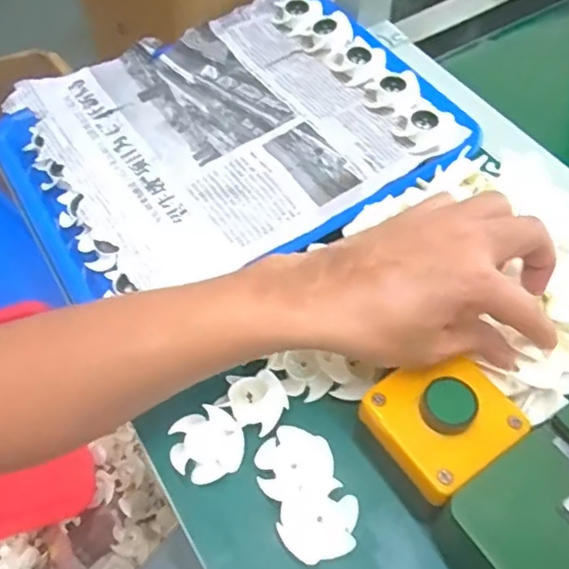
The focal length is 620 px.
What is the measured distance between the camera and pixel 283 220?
45.1cm

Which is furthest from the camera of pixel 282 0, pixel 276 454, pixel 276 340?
pixel 282 0

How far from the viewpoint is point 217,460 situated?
0.37m

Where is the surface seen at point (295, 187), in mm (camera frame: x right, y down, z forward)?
(8, -73, 465)

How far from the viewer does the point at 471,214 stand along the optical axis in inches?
13.02

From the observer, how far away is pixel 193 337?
28.9 centimetres

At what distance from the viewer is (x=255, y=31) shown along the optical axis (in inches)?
22.10

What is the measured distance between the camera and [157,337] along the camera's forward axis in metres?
0.29

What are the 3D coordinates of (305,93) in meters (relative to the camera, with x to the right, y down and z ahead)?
(0.018, -0.163, 0.524)

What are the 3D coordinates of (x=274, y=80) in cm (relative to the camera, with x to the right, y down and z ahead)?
(-0.8, -17.6, 53.0)

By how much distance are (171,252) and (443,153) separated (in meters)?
0.22

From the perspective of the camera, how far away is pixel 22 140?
0.50 meters

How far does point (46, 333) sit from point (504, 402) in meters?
0.24

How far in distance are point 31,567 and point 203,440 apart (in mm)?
512

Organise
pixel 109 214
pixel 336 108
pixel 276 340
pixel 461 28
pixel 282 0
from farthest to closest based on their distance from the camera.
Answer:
pixel 461 28 → pixel 282 0 → pixel 336 108 → pixel 109 214 → pixel 276 340

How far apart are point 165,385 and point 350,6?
0.42 meters

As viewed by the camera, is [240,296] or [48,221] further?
[48,221]

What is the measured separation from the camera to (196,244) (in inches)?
17.27

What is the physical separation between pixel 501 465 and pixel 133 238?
28.1 cm

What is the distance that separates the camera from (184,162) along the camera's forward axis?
1.572ft

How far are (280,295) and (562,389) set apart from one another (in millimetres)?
182

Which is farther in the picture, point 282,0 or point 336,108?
point 282,0
